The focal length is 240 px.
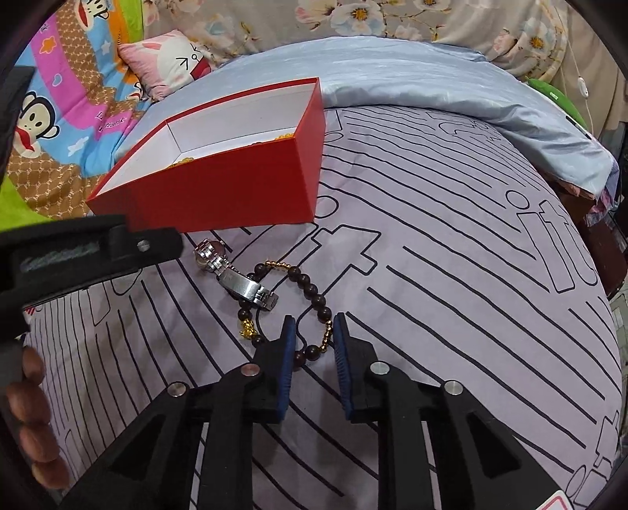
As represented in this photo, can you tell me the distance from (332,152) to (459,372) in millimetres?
215

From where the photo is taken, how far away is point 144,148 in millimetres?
232

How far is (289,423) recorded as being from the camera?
0.10 meters

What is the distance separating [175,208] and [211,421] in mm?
164

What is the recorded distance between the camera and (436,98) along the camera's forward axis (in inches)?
10.31

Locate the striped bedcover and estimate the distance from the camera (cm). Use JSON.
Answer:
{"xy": [451, 251], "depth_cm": 14.0}

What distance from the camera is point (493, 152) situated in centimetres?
20.2

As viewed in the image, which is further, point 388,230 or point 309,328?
point 388,230

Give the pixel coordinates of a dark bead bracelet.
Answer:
(309, 297)

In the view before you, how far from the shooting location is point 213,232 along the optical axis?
0.18m

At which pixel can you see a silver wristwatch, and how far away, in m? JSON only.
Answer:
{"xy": [232, 274], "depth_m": 0.138}

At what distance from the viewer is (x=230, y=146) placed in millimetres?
279

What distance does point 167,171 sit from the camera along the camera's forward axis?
0.13 m

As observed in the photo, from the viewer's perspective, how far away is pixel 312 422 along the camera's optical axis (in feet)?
0.33

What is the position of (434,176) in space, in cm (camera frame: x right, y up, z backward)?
(10.3, 7.6, -18.3)

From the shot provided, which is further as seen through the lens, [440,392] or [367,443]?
[367,443]

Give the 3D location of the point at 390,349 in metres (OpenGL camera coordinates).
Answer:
(0.038, -0.043, -0.115)

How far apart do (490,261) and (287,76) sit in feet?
1.56

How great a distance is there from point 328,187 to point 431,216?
0.279ft

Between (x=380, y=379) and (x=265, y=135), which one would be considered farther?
(x=265, y=135)
